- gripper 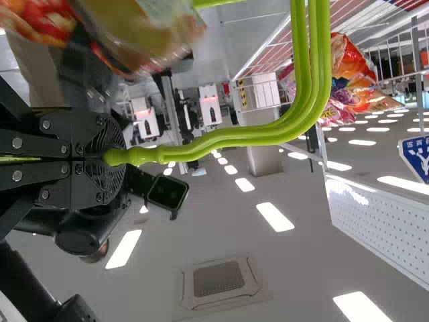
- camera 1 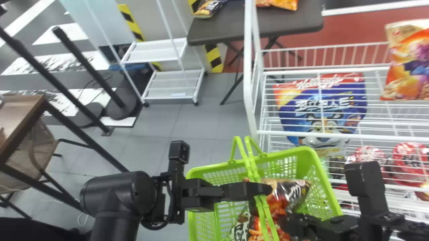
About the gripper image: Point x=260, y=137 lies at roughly 15.5 centimetres from the camera.
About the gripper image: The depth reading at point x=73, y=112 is 13.2 centimetres.
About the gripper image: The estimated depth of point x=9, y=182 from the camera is 10.0 centimetres.
